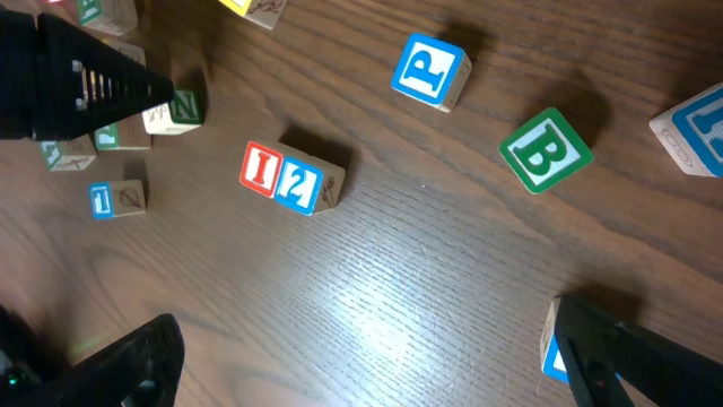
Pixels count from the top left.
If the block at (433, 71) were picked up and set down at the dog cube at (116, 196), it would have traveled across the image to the left.
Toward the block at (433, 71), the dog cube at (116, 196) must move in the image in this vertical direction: up.
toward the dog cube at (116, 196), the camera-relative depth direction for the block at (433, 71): farther
